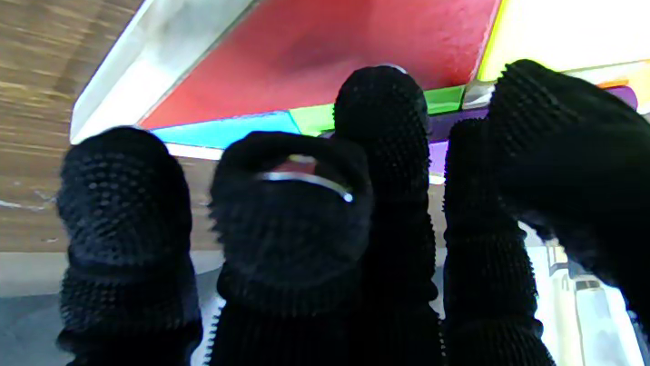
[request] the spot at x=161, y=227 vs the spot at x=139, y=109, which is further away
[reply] spot at x=139, y=109
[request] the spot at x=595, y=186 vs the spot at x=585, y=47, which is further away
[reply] spot at x=585, y=47
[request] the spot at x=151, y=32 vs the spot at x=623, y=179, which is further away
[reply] spot at x=151, y=32
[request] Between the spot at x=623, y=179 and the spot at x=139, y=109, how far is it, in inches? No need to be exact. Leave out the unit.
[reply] 4
